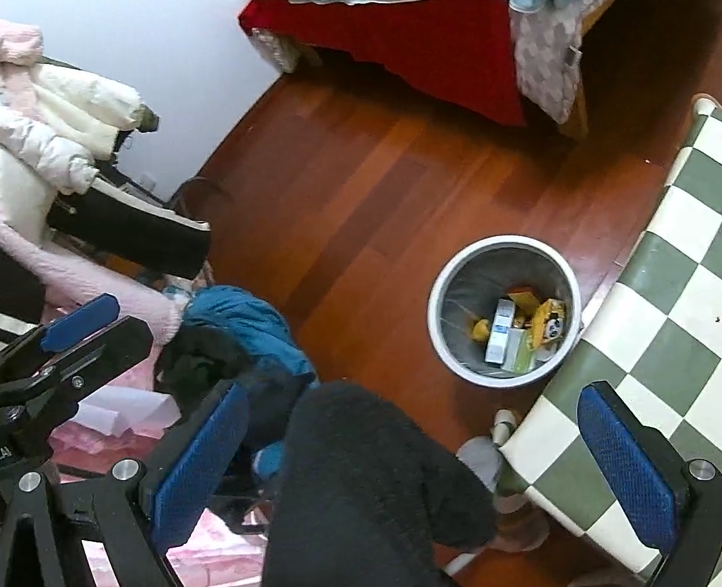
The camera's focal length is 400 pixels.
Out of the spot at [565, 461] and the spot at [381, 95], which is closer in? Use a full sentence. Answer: Of the spot at [381, 95] and the spot at [565, 461], the one nearer the lens is the spot at [565, 461].
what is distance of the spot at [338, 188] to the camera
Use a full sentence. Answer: The spot at [338, 188] appears at a camera distance of 1.30 m.
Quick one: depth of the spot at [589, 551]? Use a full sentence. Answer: The camera sees the spot at [589, 551] at a depth of 0.57 m.
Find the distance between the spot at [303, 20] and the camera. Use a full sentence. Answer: The camera is separated from the spot at [303, 20] by 1.25 m.
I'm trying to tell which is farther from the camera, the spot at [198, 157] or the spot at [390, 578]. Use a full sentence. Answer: Given the spot at [198, 157] and the spot at [390, 578], the farther one from the lens is the spot at [198, 157].
